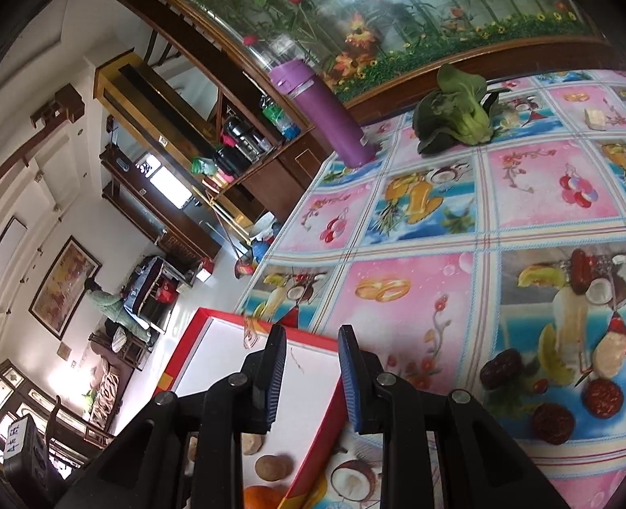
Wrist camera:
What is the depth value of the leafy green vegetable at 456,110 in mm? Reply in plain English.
It's 212 millimeters away.
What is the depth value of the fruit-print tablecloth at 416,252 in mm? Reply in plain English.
It's 205 millimeters away.
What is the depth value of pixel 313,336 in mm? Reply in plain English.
It's 176 millimeters away.
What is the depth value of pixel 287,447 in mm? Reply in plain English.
It's 145 millimeters away.
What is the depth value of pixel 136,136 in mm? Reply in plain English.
It's 1699 millimeters away.
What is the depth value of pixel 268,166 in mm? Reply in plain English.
It's 1401 millimeters away.
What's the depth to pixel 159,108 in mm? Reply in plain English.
The camera is 1546 millimeters from pixel 159,108.
